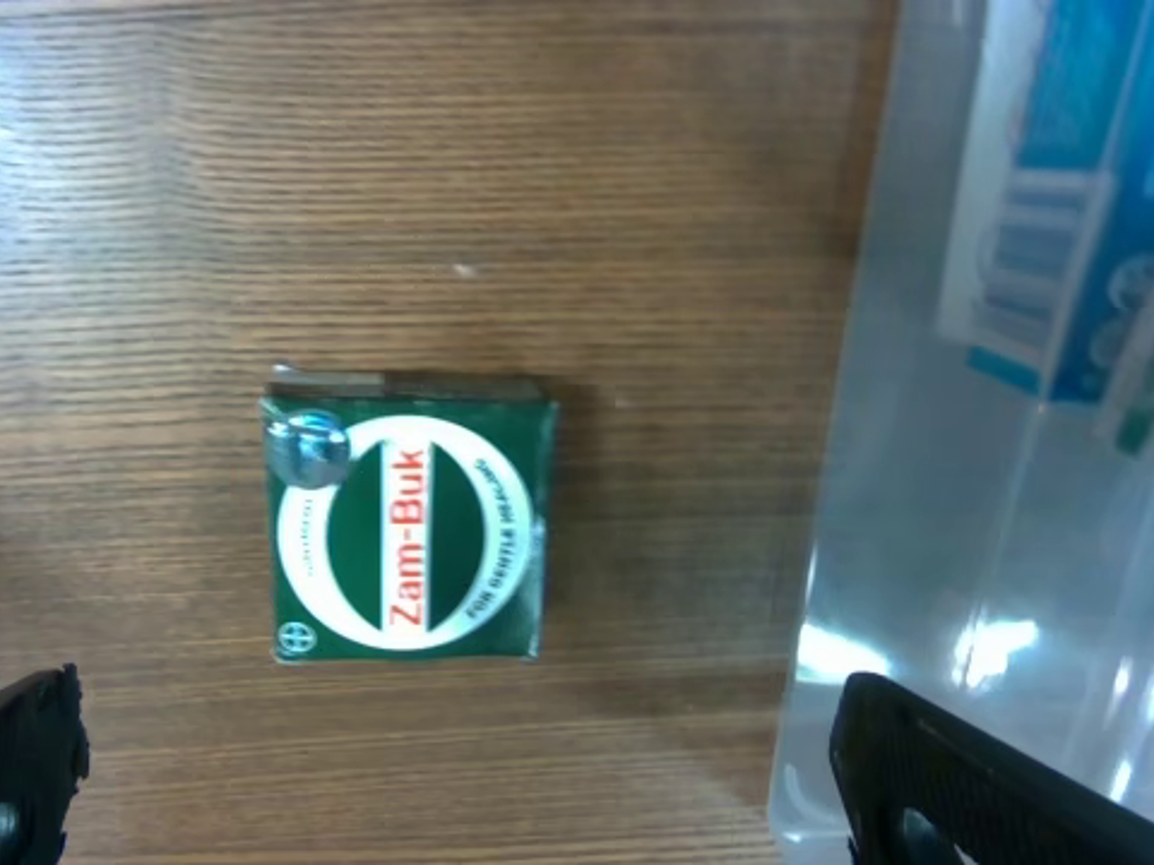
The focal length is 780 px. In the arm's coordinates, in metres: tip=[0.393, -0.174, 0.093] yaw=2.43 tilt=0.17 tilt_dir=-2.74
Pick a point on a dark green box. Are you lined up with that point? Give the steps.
Dark green box: pixel (405, 527)
Spot straight below the gripper: (433, 481)
Error right in the picture ≈ -0.006 m
Error up in the picture ≈ -0.011 m
Picture right, in the arm's axes = (cos(yaw), sin(yaw)) = (cos(2.43), sin(2.43)) = (-0.757, 0.653)
Picture up, in the arm's axes = (-sin(yaw), cos(yaw)) = (-0.653, -0.757)
Move = error right × picture right + error up × picture up = -0.006 × (-0.757, 0.653) + (-0.011) × (-0.653, -0.757) = (0.012, 0.004) m
Target = tip + move = (0.393, -0.174) + (0.012, 0.004) = (0.405, -0.170) m
Length of the move = √(0.012² + 0.004²) = 0.013 m
Lined up (within 0.02 m)? 0.013 < 0.02, so yes
